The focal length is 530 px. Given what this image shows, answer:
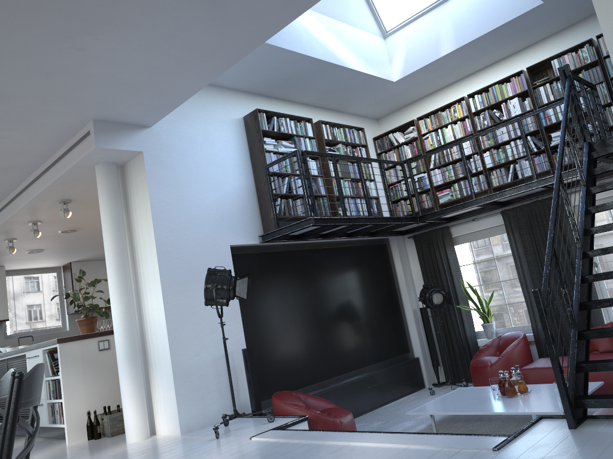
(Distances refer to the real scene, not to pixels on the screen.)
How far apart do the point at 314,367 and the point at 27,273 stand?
7795mm

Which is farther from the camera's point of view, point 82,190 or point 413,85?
point 413,85

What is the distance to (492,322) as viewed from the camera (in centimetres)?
793

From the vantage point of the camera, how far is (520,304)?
768cm

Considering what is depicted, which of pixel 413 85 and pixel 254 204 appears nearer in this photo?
pixel 254 204

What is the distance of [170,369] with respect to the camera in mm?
5415

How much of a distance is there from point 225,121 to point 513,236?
14.1 feet

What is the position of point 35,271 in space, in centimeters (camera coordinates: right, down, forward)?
(-600, 139, 1172)

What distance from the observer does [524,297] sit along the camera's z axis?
24.5ft

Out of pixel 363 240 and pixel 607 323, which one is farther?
pixel 363 240

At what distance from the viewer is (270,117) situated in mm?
7230

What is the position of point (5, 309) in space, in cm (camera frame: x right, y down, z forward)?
(-602, 204, 1062)

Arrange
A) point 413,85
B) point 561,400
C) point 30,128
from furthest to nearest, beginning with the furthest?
1. point 413,85
2. point 30,128
3. point 561,400

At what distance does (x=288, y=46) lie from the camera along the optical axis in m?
6.29

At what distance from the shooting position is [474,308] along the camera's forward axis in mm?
7989

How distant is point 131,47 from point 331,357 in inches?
186

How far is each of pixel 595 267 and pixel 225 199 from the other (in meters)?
4.85

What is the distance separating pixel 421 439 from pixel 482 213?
5.05 m

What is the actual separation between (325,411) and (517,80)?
16.6ft

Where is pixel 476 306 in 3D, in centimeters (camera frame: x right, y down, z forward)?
(253, 146, 789)

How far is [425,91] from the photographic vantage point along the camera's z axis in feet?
27.6

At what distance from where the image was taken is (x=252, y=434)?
4681 millimetres

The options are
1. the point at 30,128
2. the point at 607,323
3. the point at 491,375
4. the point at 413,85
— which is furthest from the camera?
the point at 413,85
